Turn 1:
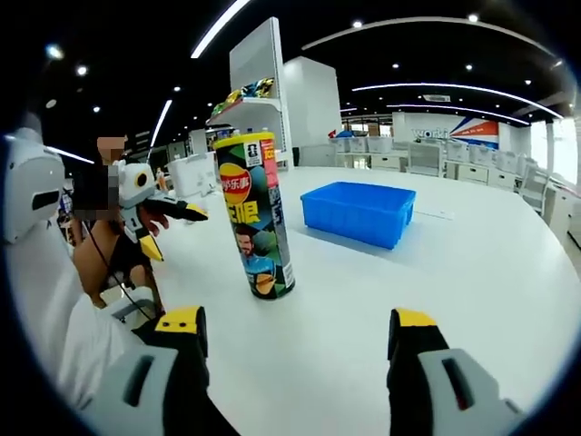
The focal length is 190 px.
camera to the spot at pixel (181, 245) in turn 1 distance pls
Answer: Approximately 0.422 m.
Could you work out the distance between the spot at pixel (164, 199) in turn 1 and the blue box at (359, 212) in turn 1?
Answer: Approximately 0.367 m.
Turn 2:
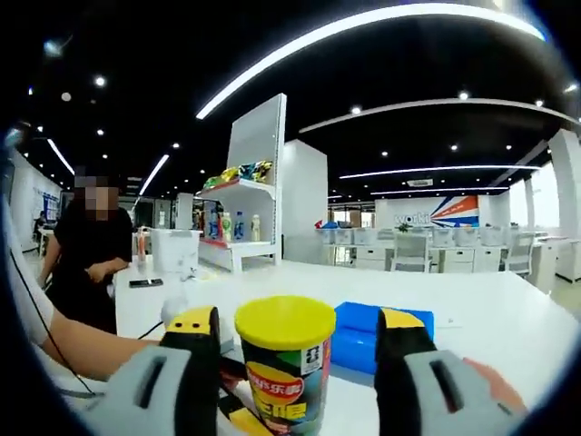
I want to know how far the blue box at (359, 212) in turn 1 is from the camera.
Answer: Approximately 0.336 m.
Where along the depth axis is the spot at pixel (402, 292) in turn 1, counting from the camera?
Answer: Approximately 0.223 m.
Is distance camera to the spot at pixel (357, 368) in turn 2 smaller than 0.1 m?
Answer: Nope.
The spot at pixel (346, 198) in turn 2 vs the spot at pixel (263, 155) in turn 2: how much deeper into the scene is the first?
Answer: Approximately 4.090 m.
